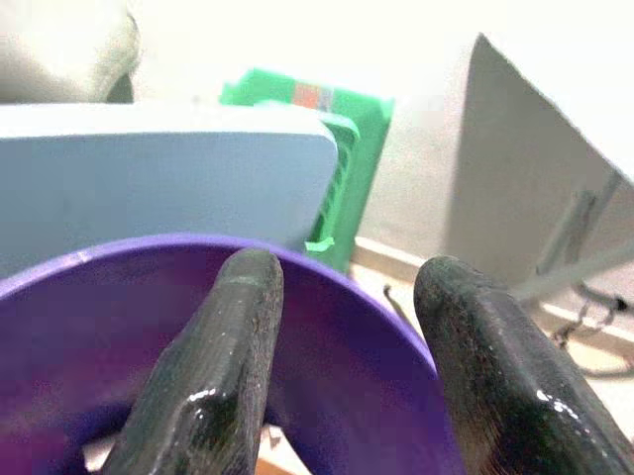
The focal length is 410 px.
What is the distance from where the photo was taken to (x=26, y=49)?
0.477 meters

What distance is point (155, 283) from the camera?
272 mm

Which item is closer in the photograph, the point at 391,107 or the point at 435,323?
the point at 435,323

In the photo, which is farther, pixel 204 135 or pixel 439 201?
pixel 439 201

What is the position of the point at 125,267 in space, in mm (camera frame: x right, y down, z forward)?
(-123, 20, 252)

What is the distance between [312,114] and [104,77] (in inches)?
11.61

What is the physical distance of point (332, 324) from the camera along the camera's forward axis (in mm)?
295

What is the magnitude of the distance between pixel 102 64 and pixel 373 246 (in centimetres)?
79.0

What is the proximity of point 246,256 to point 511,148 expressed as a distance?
3.207 feet

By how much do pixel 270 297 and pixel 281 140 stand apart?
10.22 inches

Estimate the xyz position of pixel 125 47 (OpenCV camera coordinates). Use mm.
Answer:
(-272, -262, 558)

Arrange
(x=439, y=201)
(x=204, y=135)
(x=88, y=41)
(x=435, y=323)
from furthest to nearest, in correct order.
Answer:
1. (x=439, y=201)
2. (x=88, y=41)
3. (x=204, y=135)
4. (x=435, y=323)

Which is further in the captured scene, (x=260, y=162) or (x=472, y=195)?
(x=472, y=195)

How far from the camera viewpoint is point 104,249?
0.791ft

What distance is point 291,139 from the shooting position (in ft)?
1.077

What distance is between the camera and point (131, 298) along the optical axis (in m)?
0.269

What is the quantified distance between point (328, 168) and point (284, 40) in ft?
2.008

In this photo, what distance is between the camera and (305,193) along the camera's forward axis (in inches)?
14.77

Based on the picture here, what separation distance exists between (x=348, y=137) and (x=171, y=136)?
44.1cm

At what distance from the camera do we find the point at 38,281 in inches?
8.46

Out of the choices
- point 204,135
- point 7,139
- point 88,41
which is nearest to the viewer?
point 7,139

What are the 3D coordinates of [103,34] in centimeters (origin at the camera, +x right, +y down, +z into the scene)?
(-29.1, -27.0, 53.6)

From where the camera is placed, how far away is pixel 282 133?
0.319m
